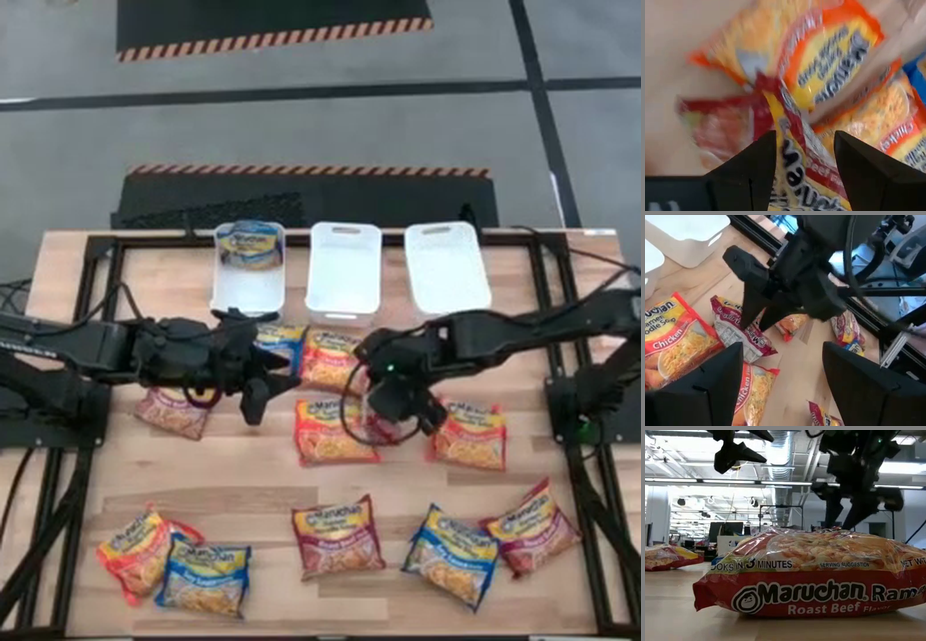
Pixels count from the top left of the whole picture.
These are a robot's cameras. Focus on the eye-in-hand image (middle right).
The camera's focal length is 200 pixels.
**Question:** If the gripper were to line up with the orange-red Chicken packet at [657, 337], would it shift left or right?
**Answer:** left

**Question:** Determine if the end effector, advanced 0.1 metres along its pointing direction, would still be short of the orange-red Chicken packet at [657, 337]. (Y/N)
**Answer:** Y

